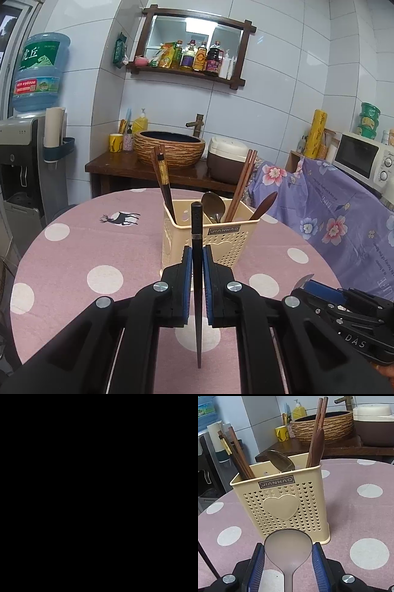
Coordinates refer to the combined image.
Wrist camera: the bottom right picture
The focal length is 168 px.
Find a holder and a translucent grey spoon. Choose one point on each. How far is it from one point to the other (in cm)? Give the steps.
Holder: pixel (285, 506), depth: about 25.9 cm
Translucent grey spoon: pixel (288, 549), depth: about 12.1 cm
Gap across the image: about 3.2 cm
Depth gap = 25.9 - 12.1 = 13.8 cm
Straight-line distance = sqrt(gap across the image^2 + depth gap^2) = sqrt(3.2^2 + 13.8^2) = 14.2 cm
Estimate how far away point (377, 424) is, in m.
0.557
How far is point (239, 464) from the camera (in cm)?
27.7
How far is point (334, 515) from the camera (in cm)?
35.9
